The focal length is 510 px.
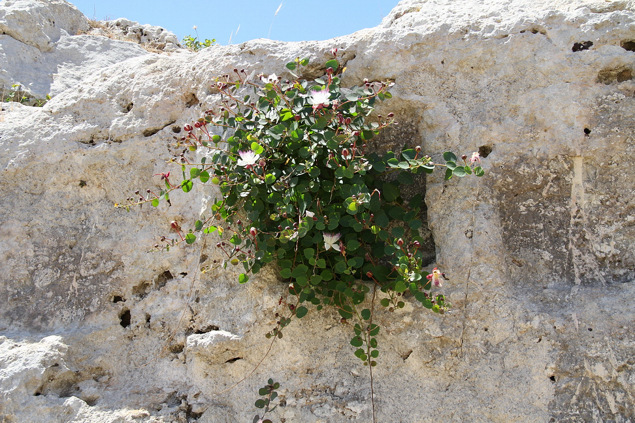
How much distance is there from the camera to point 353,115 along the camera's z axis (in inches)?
82.4

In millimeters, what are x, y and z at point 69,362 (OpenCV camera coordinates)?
(-1123, 685, 2295)

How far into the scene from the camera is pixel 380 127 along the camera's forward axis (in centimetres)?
212

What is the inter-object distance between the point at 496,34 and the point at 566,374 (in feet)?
4.77

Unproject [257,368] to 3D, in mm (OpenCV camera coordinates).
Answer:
(-262, 682, 2199)

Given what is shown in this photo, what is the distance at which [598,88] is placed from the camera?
2.14 metres

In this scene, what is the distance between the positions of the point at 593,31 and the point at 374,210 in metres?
1.24

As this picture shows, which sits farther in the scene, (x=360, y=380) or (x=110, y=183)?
(x=110, y=183)

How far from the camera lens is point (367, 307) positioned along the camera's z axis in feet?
7.13

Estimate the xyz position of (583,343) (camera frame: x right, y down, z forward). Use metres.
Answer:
(1.03, 0.51, 1.96)

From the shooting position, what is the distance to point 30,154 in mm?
2643

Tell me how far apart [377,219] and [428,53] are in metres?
0.85

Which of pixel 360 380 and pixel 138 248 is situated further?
pixel 138 248

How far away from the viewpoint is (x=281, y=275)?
2.15 metres

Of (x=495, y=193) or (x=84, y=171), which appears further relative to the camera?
(x=84, y=171)

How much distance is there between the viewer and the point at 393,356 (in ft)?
7.02

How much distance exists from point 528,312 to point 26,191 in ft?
8.18

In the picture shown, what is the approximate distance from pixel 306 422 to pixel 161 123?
5.39ft

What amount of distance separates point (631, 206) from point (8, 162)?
295 cm

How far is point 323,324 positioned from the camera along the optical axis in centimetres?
222

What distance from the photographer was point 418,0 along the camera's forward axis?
2.55m
